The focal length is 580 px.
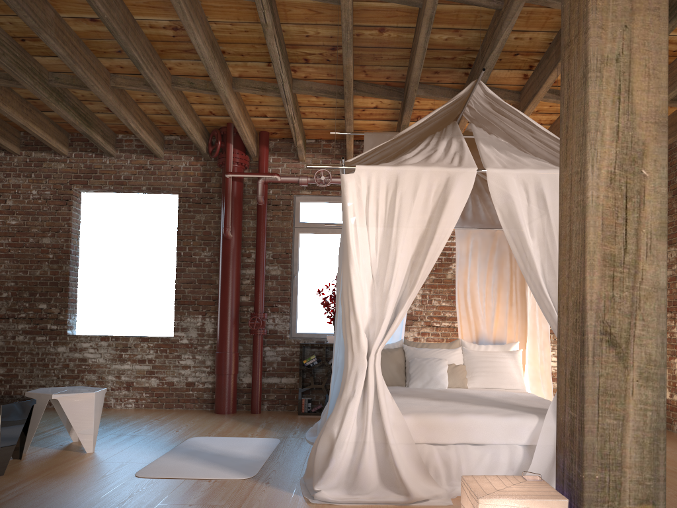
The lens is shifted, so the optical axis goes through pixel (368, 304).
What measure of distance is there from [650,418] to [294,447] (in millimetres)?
3569

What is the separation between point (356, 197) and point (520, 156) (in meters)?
1.22

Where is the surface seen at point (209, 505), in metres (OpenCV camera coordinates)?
(-0.92, 1.18, 3.42)

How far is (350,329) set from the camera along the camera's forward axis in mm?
3720

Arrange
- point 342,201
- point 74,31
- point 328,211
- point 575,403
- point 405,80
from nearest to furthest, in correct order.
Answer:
point 575,403 → point 342,201 → point 74,31 → point 405,80 → point 328,211

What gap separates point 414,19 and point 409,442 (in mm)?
3277

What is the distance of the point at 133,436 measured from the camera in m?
5.40

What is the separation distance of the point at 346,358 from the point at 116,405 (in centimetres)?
453

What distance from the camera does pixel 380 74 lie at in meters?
5.55

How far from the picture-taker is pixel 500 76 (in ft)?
18.2

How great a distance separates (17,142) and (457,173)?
6.04 m

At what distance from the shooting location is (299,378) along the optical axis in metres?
6.87

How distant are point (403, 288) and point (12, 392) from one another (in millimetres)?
5733

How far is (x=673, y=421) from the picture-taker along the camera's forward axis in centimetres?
622

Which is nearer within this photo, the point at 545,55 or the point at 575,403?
the point at 575,403

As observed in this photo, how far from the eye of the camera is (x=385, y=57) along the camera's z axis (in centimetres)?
523

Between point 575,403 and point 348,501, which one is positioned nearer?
point 575,403

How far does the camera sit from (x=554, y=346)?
7244 millimetres

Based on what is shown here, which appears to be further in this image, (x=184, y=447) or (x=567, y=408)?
(x=184, y=447)

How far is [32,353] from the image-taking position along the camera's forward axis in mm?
7103

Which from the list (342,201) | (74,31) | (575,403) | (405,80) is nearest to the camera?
(575,403)

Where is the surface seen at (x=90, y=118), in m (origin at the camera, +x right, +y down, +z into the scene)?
(-3.10, -2.08, 6.50)

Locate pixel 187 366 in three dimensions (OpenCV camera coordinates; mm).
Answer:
(-2201, 762, 7137)
